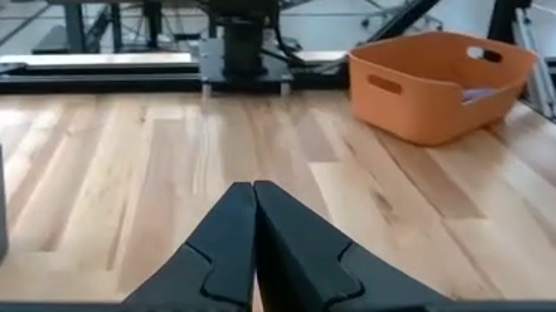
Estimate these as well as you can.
Distance, the spot at pixel (172,0) to the spot at pixel (211,273)? Use inches. A rough figure will do. Just the number.
64
Work out whether the spot at pixel (546,158) or the spot at pixel (429,276) is the more distant one.
spot at pixel (546,158)
Which is nearer in depth, the spot at pixel (211,273) or the spot at pixel (144,144)?
spot at pixel (211,273)
Tell me the depth offset from the spot at pixel (53,172) to the spot at pixel (172,0). Use inches. A rough figure will do. Just the number.
44
Can you tell how far the spot at pixel (82,8) is from the camera? Use inches. A rough figure will do. Just the number.
63
What's the length of the vector from the spot at pixel (546,158) to the spot at pixel (144,144)? Use inches. A rough figure will do. Just the number.
17
